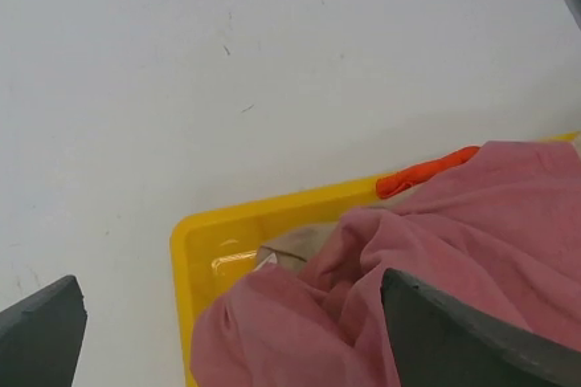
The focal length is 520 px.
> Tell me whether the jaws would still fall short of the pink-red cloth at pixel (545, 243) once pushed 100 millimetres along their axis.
no
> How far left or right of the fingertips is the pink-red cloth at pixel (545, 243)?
16.5 centimetres to the right
